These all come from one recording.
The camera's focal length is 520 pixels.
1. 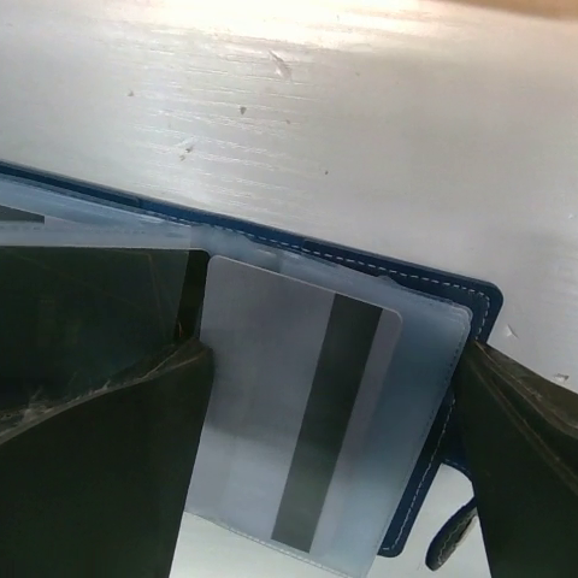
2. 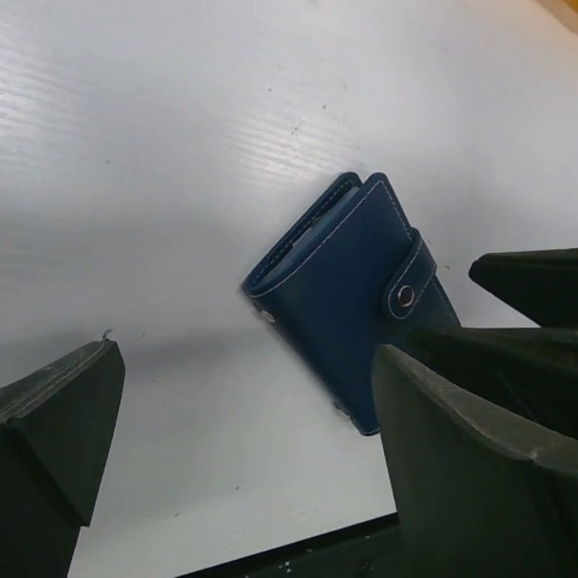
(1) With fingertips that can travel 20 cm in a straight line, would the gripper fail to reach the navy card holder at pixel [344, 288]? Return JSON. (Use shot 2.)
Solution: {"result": false}
